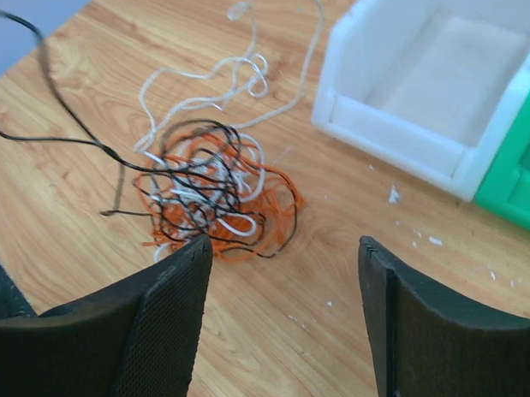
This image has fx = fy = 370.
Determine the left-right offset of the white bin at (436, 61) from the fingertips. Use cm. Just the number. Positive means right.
+11.6
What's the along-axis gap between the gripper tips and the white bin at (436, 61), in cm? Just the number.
19.9
